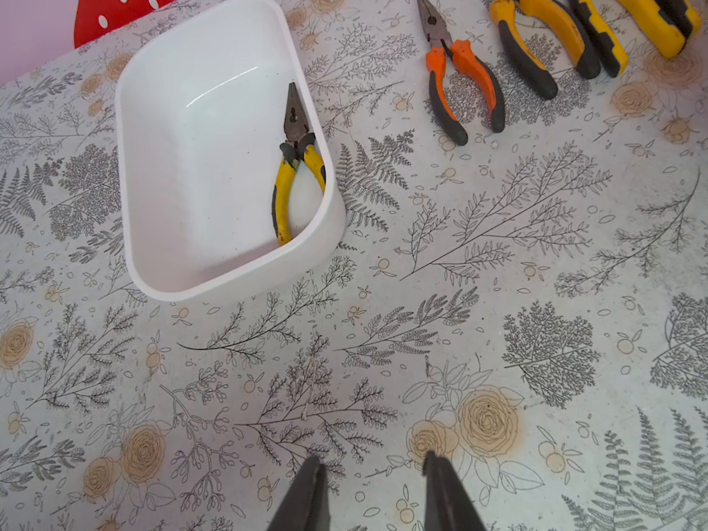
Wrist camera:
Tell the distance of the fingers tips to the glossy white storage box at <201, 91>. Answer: Estimated at 15.0 inches.
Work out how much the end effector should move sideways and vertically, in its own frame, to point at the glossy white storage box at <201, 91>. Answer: It's 7.0 inches to the left and 1.9 inches up.
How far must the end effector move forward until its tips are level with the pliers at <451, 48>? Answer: Roughly 11.4 inches ahead of the tips.
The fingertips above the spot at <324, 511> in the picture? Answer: Yes.
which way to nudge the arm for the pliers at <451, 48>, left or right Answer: From what I can see, right.
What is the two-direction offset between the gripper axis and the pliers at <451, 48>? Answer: To line the gripper up with the pliers at <451, 48> in its own frame, it should move 2.1 inches to the right and 3.3 inches up.
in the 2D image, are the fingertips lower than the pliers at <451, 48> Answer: Yes.
